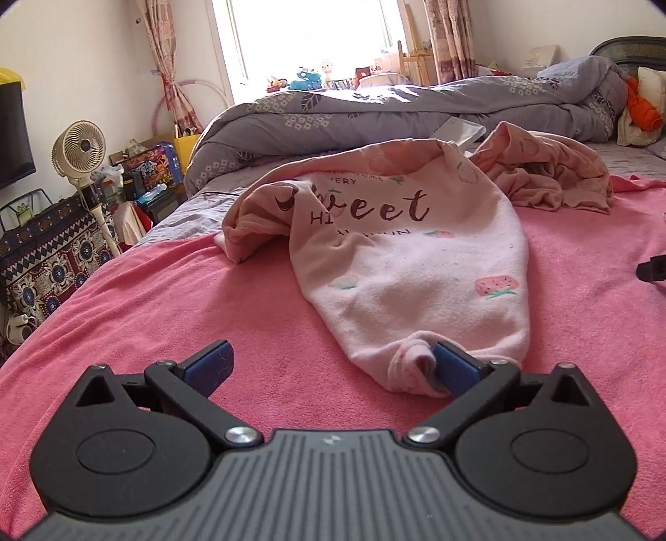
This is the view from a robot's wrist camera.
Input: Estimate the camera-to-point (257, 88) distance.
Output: 2.60 metres
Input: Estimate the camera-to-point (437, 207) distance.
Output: 0.36 metres
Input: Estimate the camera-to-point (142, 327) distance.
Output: 0.25 metres
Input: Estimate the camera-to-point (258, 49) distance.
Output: 2.43 metres
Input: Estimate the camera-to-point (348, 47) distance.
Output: 2.44 metres
